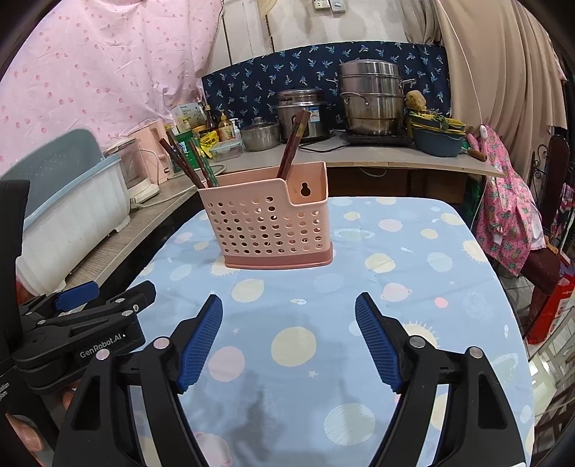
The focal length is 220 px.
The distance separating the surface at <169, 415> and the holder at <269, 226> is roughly 28 cm.
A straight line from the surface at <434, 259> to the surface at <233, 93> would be 134 cm long.
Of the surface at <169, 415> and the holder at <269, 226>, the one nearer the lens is the surface at <169, 415>.
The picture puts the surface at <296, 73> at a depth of 95 cm.
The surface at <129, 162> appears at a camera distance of 58 cm.
